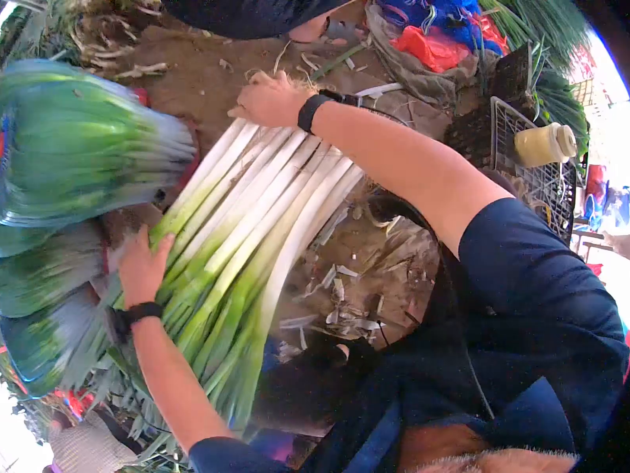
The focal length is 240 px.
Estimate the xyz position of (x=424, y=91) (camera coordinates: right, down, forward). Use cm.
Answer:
(38.8, -48.2, 65.3)

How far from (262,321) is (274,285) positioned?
0.065 metres

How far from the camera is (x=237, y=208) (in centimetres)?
39.1

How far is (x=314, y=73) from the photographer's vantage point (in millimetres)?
683

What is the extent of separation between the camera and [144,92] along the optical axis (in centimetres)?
63.6

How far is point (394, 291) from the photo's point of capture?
0.792 meters

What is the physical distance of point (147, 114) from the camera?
17.25 inches

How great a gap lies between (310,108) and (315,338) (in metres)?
0.713

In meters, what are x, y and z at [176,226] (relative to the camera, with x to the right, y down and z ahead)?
(-0.238, -0.017, 0.367)

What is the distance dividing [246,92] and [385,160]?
274 millimetres

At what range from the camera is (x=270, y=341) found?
2.624ft

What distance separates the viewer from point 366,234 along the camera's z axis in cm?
76.9

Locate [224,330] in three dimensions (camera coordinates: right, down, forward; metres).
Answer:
(-0.148, 0.158, 0.361)

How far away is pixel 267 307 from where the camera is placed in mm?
370

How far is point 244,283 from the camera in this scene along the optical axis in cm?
37.4
